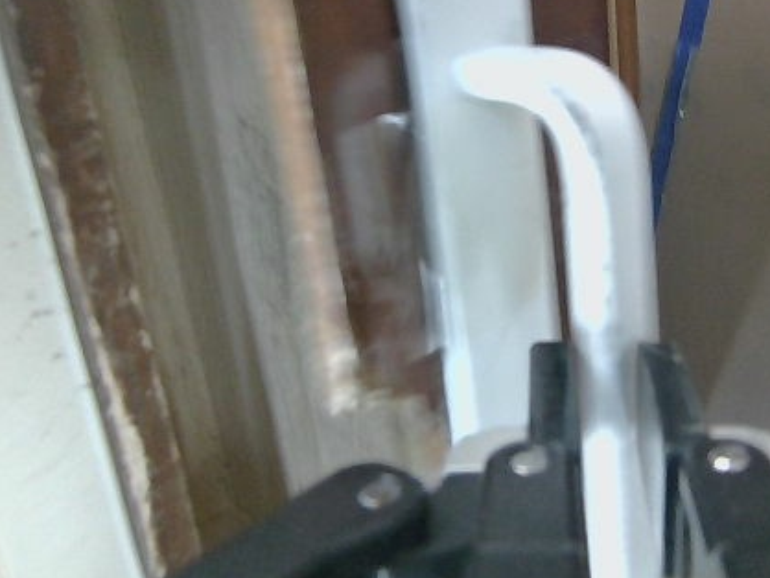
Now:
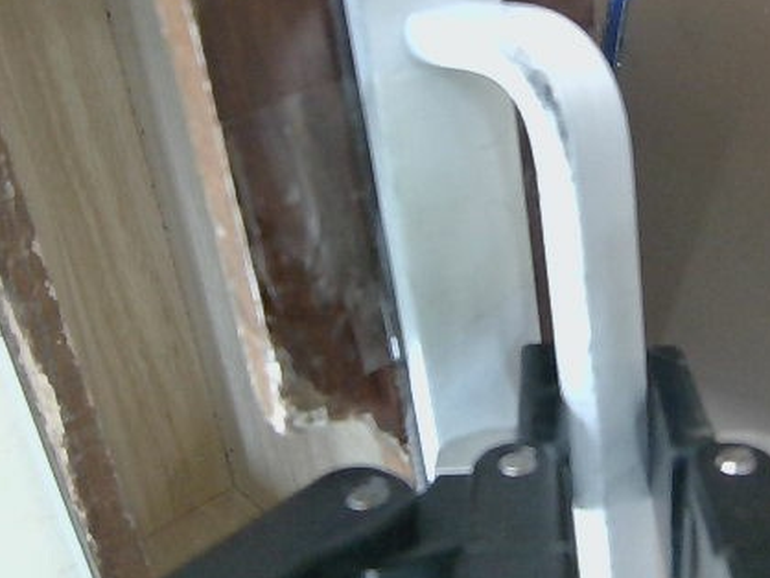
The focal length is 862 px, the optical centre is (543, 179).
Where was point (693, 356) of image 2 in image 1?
[747, 407]
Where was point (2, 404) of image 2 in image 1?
[88, 457]
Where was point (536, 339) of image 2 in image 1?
moved
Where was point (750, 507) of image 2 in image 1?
on the gripper
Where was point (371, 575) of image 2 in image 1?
on the gripper
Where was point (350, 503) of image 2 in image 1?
on the gripper
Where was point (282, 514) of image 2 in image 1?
on the gripper
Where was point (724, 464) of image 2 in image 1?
on the gripper
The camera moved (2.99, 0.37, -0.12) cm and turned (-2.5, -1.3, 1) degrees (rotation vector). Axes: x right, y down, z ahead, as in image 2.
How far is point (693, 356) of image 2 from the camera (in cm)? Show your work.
Match in image 1: (747, 407)
Lens distortion: small
With the camera's turn undone = (747, 407) rotated by (2.5, 1.3, -1) degrees = (769, 365)
Shift in x = 769 - 693 = 76 px
Pixels from centre = 769 - 543 = 226 px
Depth = (focal length * move right - pixels from centre * move ahead) / shift = (862 * 2.99 - 226 * (-0.12)) / 76 = (2577.38 - (-27.12)) / 76 = 2604.5 / 76 = 34.3 cm
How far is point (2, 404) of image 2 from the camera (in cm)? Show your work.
Match in image 1: (88, 457)
Lens distortion: small
With the camera's turn undone = (88, 457) rotated by (2.5, 1.3, -1) degrees = (123, 421)
Shift in x = 123 - 2 = 121 px
Pixels from centre = 123 - 543 = -420 px
Depth = (focal length * move right - pixels from centre * move ahead) / shift = (862 * 2.99 - (-420) * (-0.12)) / 121 = (2577.38 - 50.4) / 121 = 2526.98 / 121 = 20.9 cm
